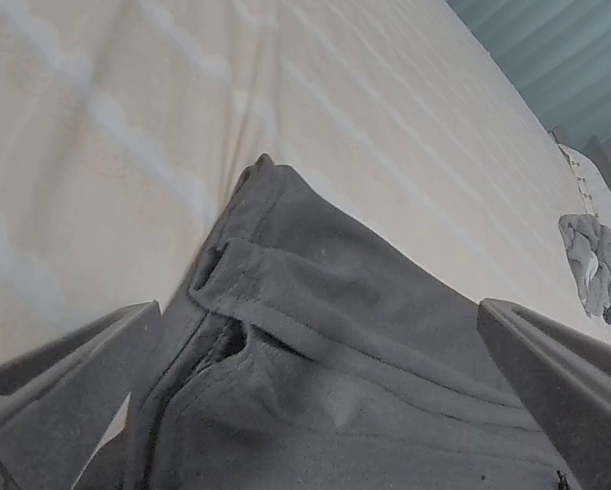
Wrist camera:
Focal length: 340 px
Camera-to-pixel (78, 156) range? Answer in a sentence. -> From the viewpoint of this photo, pixel (78, 156) is 13.1 cm away.
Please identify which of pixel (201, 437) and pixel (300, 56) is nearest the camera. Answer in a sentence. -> Of pixel (201, 437) and pixel (300, 56), the camera is closer to pixel (201, 437).
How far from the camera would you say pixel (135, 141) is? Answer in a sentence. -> The scene depth at pixel (135, 141) is 15.1 cm.
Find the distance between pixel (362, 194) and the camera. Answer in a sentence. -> Pixel (362, 194) has a depth from the camera of 25.4 cm.
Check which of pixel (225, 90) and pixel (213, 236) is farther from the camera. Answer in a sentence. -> Of pixel (225, 90) and pixel (213, 236), the camera is farther from pixel (225, 90).
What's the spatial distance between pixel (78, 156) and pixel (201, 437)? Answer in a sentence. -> Pixel (78, 156) and pixel (201, 437) sit about 12.3 cm from each other.
